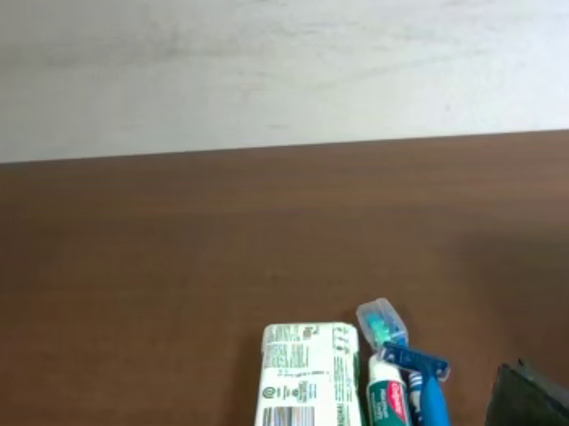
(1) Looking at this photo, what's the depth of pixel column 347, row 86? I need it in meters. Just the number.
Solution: 0.590
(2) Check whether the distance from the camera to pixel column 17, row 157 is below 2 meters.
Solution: Yes
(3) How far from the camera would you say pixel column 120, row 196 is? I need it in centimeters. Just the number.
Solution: 54.4
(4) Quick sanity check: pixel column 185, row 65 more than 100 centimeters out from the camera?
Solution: No
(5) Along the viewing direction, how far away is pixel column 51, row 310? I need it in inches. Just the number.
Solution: 15.3
